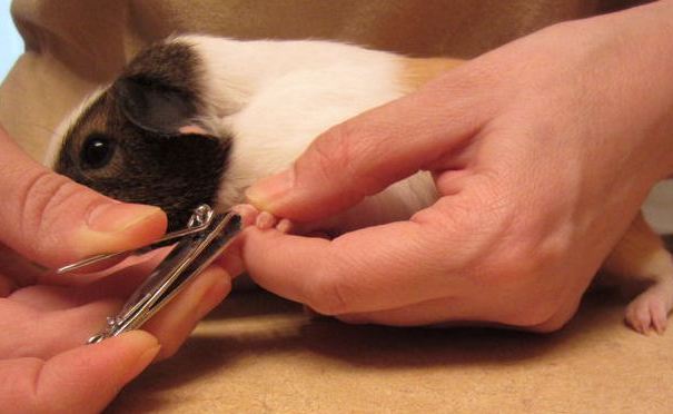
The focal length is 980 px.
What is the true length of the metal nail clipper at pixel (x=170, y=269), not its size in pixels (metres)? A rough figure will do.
0.06 metres.
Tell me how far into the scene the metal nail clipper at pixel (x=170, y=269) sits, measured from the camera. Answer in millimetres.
283 millimetres.
